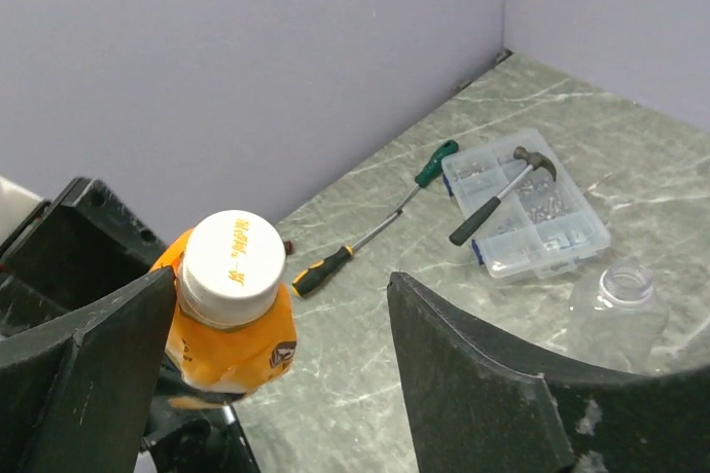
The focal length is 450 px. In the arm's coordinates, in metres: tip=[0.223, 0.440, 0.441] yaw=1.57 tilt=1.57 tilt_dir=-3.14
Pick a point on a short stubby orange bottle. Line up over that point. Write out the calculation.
Short stubby orange bottle: pixel (229, 349)
Going straight down, the gripper lands at: (280, 280)
Error right in the picture ≈ -0.023 m
Error up in the picture ≈ -0.016 m
Picture right, in the arm's axes = (cos(yaw), sin(yaw)) = (cos(1.57), sin(1.57)) = (0.001, 1.000)
Picture up, in the arm's axes = (-sin(yaw), cos(yaw)) = (-1.000, 0.001)
Move = error right * picture right + error up * picture up = -0.023 * (0.001, 1.000) + (-0.016) * (-1.000, 0.001) = (0.016, -0.023) m
Target = tip + move = (0.223, 0.440) + (0.016, -0.023) = (0.239, 0.417) m
Distance to move = sqrt(0.016^2 + (-0.023)^2) = 0.028 m
Already lined up (within 0.02 m)? 0.028 >= 0.02, so no
